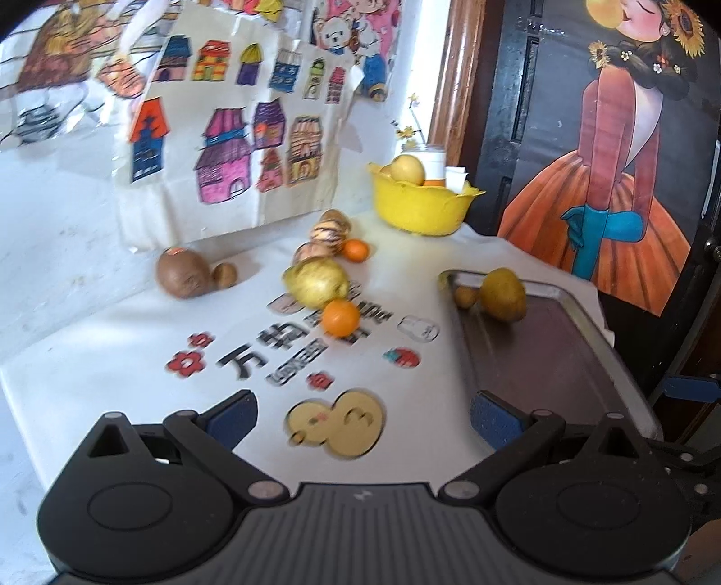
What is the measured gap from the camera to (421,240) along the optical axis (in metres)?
0.560

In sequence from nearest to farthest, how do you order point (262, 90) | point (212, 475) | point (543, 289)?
point (212, 475)
point (262, 90)
point (543, 289)

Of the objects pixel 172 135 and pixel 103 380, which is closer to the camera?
pixel 103 380

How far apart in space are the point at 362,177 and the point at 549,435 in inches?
23.61

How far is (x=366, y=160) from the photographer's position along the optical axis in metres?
0.590

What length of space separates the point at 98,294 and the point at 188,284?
0.102 metres

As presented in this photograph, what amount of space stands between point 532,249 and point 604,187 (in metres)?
0.281

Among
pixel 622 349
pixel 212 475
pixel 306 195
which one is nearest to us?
pixel 212 475

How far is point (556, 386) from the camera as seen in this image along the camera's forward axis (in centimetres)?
27.0

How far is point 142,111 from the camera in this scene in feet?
0.704

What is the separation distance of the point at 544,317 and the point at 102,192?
506 millimetres

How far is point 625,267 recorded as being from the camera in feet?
2.375

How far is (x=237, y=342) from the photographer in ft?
0.869

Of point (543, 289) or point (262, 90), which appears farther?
point (543, 289)

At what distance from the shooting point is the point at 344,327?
28.5 cm

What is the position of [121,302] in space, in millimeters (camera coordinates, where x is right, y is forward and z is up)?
(-243, 273, 9)

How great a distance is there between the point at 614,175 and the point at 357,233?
71.7 cm

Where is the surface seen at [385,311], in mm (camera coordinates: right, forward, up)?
(23, 347, 1)

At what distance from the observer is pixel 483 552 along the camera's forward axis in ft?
0.129

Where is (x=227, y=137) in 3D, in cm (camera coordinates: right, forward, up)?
(-15.1, 31.5, 19.5)

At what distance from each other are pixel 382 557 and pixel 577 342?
388 mm

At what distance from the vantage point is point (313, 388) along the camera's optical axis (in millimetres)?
238

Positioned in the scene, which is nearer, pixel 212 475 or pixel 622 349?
pixel 212 475
